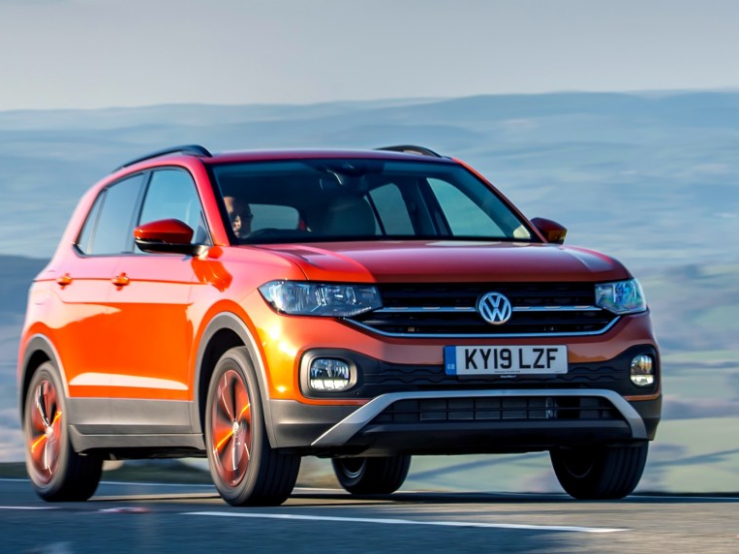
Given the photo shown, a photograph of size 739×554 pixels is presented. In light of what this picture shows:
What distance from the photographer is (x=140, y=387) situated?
19184mm

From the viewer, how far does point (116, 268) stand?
2000 centimetres

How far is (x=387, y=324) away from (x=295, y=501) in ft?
9.09

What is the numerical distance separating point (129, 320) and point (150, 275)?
0.43 m

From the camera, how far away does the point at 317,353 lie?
16533 millimetres

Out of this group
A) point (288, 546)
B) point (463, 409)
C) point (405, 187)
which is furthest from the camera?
point (405, 187)

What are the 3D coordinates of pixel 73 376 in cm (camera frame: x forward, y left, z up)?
(2092, 171, -57)

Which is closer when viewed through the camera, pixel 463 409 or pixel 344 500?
pixel 463 409

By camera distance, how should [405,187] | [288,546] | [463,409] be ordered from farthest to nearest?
1. [405,187]
2. [463,409]
3. [288,546]

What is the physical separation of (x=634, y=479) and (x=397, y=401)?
7.78ft

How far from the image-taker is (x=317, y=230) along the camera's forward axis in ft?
61.3

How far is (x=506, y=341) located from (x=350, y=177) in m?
3.10

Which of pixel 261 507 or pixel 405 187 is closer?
pixel 261 507

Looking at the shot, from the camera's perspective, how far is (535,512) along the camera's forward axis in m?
15.4

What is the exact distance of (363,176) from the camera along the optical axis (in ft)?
64.6

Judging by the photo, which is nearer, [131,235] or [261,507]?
[261,507]

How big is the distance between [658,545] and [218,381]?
5.96 metres

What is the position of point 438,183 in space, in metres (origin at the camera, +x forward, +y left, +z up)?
(20.29, -0.38, 0.52)

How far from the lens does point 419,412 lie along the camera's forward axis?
1658cm

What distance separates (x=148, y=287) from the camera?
19.1 metres

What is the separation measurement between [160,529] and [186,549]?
1.63 m

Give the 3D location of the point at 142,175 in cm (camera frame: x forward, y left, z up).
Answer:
(2091, 131, 58)

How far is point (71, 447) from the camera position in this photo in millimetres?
20891
